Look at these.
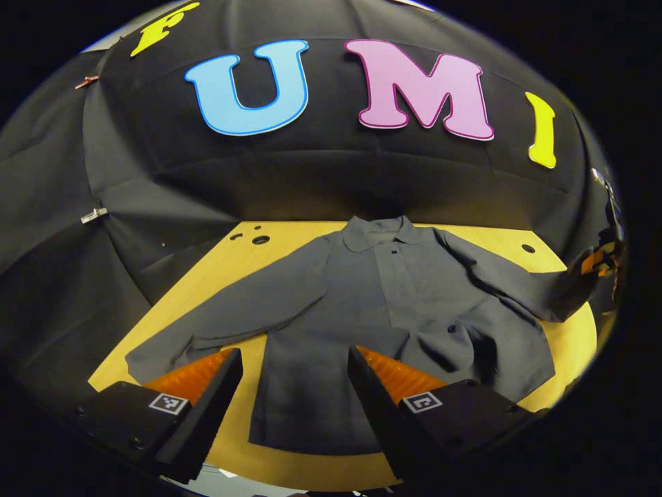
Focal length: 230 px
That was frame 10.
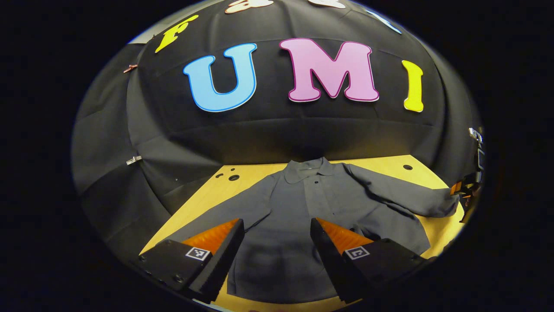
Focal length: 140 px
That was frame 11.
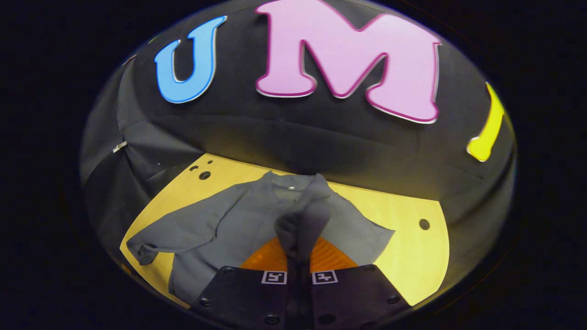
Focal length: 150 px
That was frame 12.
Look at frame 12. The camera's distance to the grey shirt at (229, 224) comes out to 35.0 centimeters.
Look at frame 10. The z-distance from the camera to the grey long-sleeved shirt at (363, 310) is 35.6 centimeters.
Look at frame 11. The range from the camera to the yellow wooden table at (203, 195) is 50.1 centimeters.
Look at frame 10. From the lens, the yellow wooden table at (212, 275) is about 46.7 centimeters away.
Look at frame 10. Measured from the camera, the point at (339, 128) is 45.3 centimeters away.
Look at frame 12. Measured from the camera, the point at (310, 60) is 19.0 centimeters away.
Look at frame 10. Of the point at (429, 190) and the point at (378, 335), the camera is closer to the point at (378, 335).
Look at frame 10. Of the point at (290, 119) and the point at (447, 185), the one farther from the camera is the point at (447, 185).
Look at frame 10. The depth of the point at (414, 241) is 56.1 centimeters.
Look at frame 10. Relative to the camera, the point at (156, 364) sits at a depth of 21.1 centimeters.
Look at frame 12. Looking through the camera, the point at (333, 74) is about 20.4 centimeters away.
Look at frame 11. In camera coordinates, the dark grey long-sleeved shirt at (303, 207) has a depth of 37.8 centimeters.
